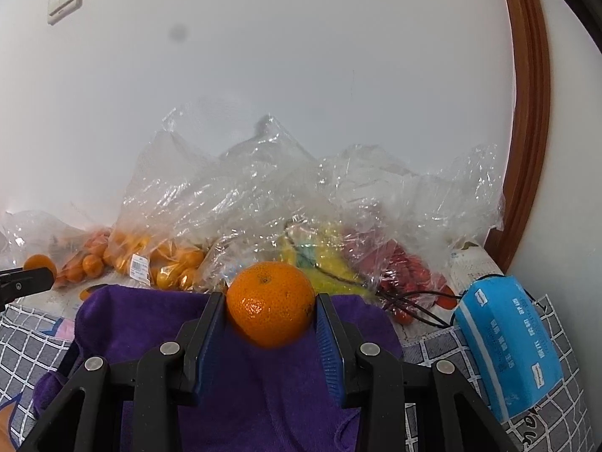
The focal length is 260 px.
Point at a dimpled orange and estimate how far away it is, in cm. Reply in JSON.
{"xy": [270, 309], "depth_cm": 10.4}
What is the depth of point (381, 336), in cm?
22.2
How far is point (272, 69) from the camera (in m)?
0.29
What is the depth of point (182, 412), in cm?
19.6
